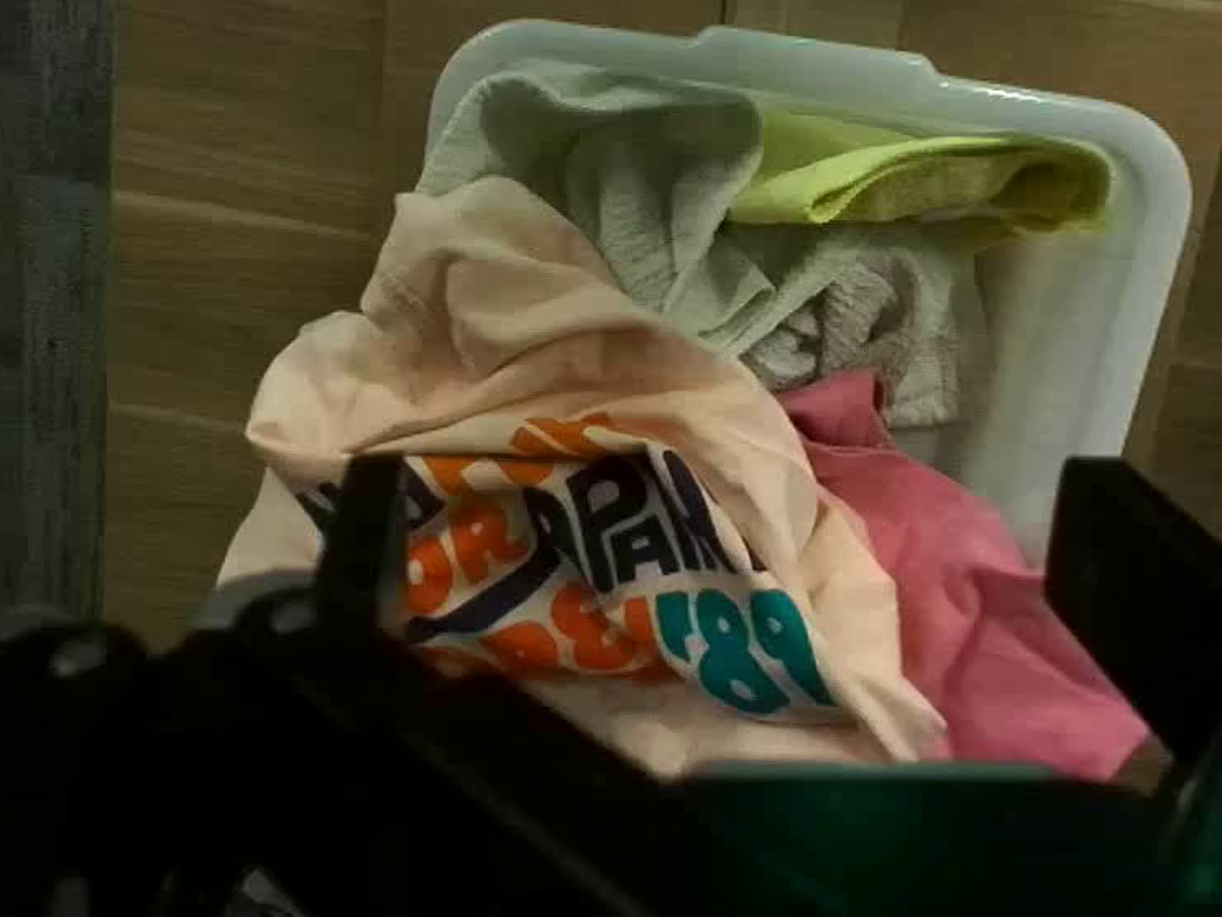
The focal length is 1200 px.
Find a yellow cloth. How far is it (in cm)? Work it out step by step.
Pixel: (848, 171)
Edges: (761, 165), (1109, 179)
Size in pixels = √((1109 − 761)² + (179 − 165)²) = 348 px
Physical size ≈ 12.3 cm
Depth = focal length × physical size ÷ size in pixels = 1200 × 12.3 ÷ 348 = 42.4 cm
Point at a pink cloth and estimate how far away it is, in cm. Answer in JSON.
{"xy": [1001, 668], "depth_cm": 46.0}
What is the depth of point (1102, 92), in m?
0.494
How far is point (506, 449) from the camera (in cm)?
43.9
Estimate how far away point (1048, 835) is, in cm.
8.9
